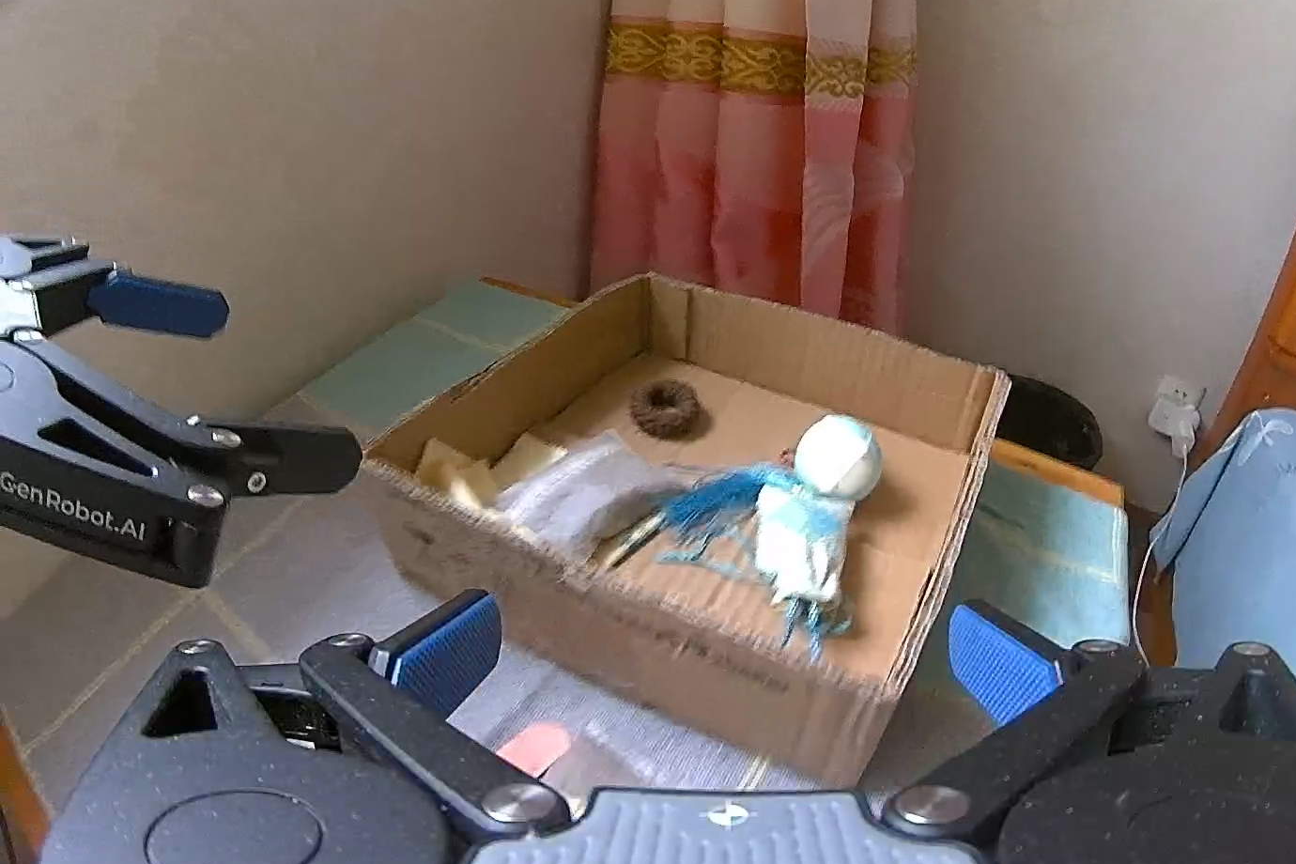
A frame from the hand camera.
Q: width check, the brown scrunchie vs 10 cm: is it wider
(Y/N)
A: N
Q: Between the brown scrunchie and the cardboard box, what's closest to the camera? Tell me briefly.
A: The cardboard box is closer to the camera.
